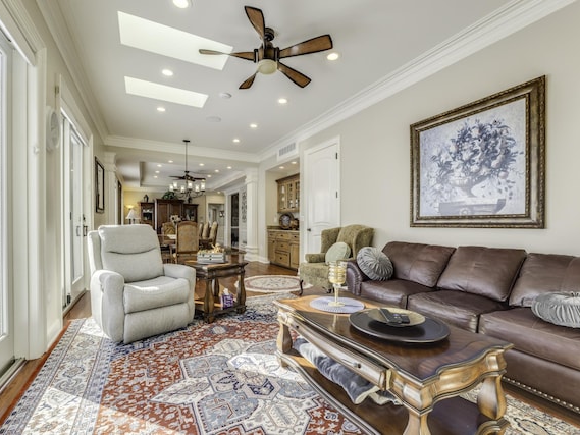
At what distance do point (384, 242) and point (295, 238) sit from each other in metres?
2.50

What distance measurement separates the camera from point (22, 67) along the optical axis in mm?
1995

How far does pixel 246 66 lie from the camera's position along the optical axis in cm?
323

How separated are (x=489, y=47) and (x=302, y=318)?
2959 mm

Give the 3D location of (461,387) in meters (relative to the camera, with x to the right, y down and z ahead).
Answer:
(0.65, 0.65, 1.10)

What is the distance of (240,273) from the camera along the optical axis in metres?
3.08

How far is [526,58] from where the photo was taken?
244 cm

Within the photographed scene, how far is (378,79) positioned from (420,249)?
2139mm

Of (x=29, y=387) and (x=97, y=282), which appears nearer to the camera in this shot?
(x=29, y=387)

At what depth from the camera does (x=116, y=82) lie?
3.56m

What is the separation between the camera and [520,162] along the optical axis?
96.8 inches

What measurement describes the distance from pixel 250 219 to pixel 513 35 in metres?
5.99

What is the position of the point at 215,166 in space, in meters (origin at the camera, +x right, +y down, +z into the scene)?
(-1.99, -1.35, 7.48)

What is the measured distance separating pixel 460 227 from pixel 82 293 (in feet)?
15.8

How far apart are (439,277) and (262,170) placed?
17.1ft

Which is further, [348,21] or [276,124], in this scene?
[276,124]

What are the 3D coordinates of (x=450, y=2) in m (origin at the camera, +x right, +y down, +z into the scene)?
(1.29, -1.73, 2.35)

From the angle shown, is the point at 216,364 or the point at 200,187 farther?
the point at 200,187

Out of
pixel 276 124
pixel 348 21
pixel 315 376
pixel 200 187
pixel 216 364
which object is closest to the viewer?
pixel 315 376

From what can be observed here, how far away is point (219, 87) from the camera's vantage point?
146 inches

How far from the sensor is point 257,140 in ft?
19.8

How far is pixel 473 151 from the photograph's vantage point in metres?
2.78

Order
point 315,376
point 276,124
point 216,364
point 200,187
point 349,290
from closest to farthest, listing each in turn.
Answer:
1. point 315,376
2. point 216,364
3. point 349,290
4. point 276,124
5. point 200,187
